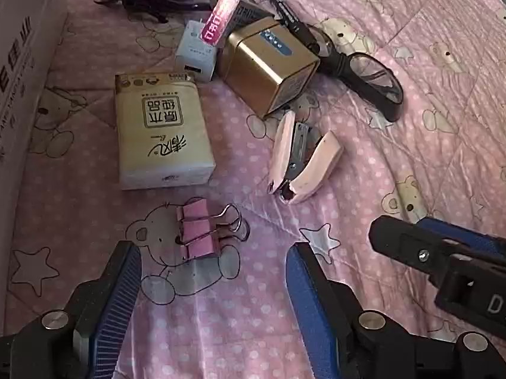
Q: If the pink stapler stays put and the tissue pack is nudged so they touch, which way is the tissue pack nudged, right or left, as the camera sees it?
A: right
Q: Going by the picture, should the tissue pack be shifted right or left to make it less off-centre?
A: right
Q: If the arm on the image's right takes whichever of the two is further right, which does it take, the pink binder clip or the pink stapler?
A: the pink stapler
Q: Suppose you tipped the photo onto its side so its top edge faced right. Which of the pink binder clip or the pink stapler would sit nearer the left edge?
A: the pink binder clip
